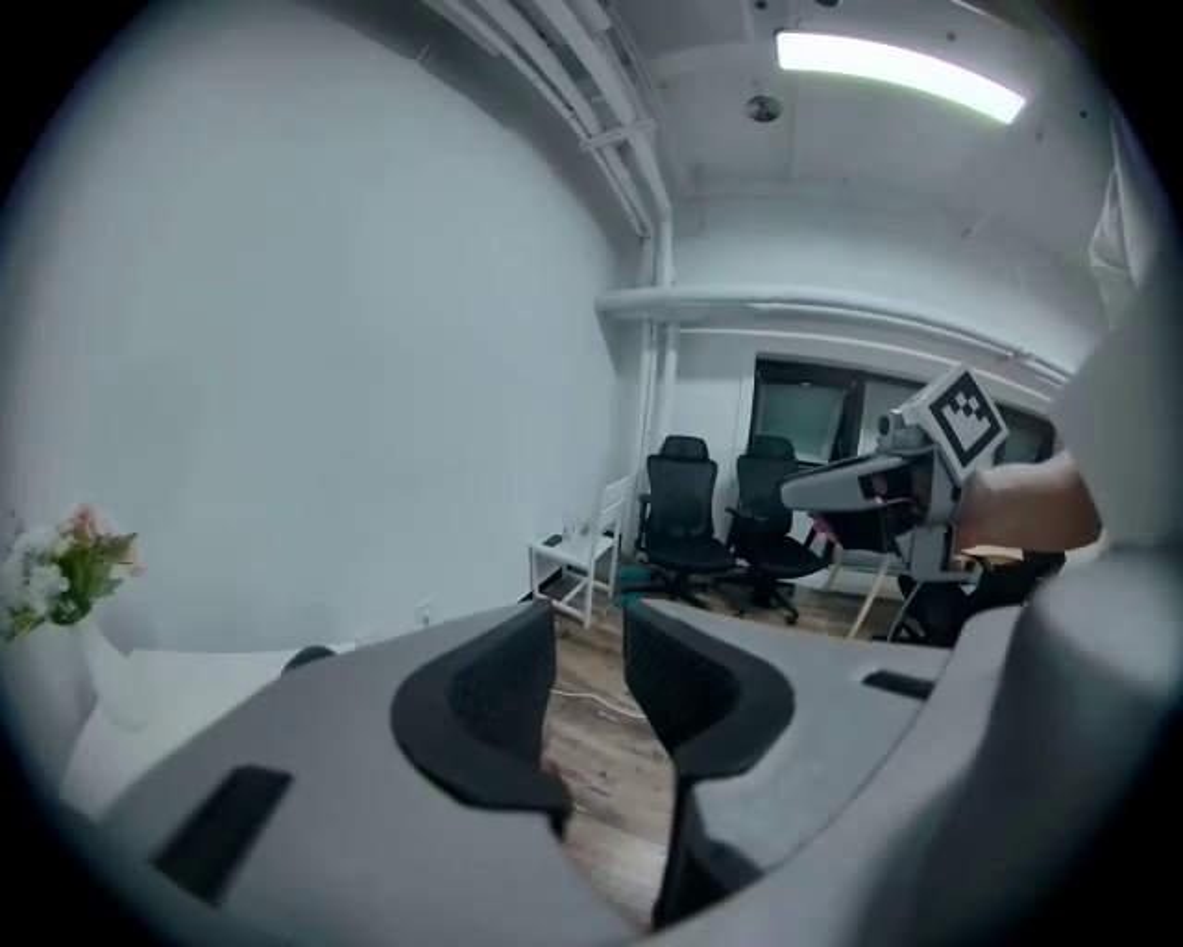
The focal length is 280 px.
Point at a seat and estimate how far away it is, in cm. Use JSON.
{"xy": [679, 544], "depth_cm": 169.7}
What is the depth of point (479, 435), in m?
1.189
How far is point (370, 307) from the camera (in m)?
0.671
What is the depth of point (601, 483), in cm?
245.6
